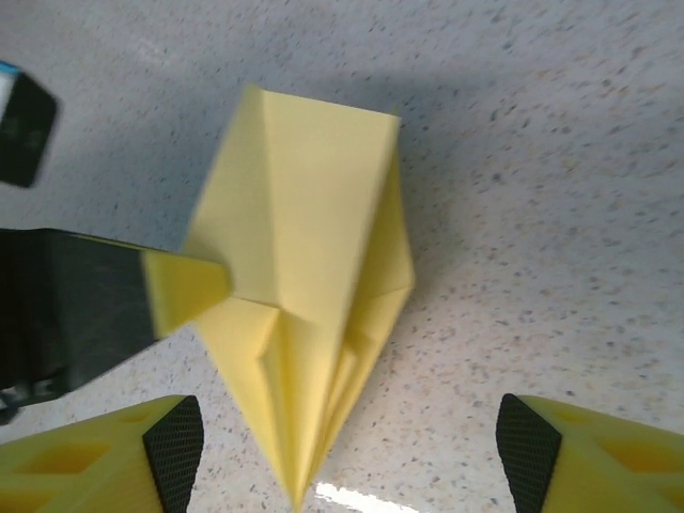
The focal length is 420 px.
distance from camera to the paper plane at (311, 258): 178 millimetres
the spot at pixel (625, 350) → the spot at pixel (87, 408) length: 376 millimetres
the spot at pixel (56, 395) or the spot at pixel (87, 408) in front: the spot at pixel (56, 395)
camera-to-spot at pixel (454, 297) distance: 200 millimetres
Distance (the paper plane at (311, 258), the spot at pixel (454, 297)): 73 millimetres
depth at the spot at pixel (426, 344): 204 millimetres
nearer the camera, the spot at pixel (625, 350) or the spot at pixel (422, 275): the spot at pixel (625, 350)
